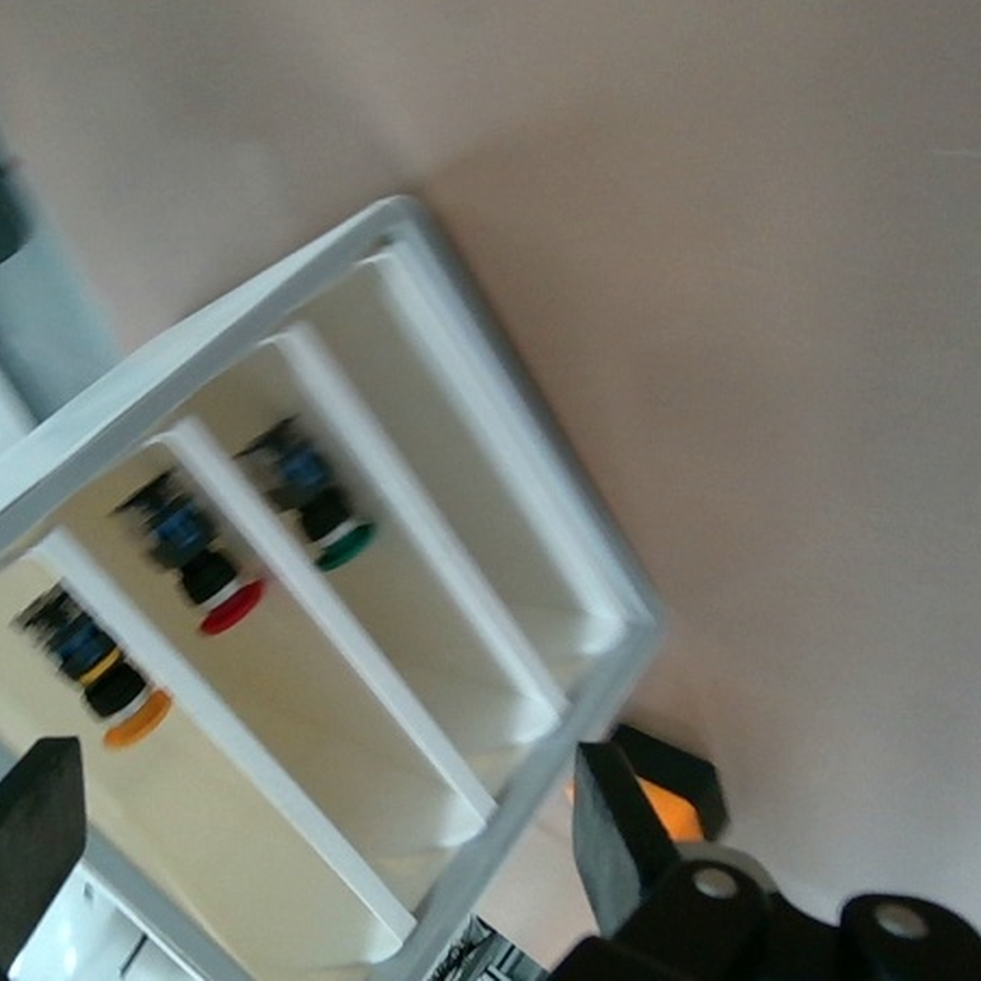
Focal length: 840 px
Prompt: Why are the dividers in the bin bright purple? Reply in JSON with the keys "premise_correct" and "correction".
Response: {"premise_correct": false, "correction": "The dividers are white, not bright purple."}

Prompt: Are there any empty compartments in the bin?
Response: Yes, there are.

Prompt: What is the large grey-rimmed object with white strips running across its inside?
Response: It is an open bin split into compartments by white dividers.

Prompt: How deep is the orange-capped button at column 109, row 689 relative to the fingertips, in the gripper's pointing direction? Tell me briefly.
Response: 213 millimeters along the approach axis.

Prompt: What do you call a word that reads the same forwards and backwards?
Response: A palindrome

